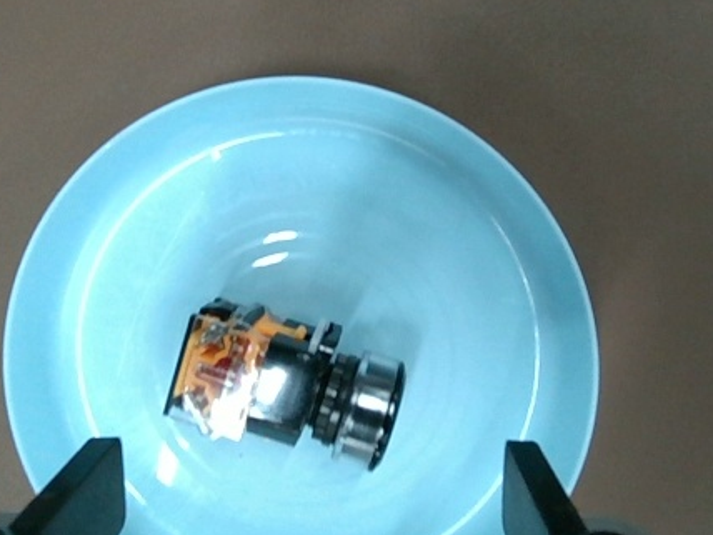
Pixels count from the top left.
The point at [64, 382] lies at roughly 8 inches from the camera.
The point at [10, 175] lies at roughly 8 inches from the camera.
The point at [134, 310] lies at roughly 8 inches from the camera.
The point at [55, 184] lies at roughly 8 inches from the camera.
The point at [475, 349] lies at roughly 8 inches from the camera.
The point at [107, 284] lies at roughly 8 inches from the camera.
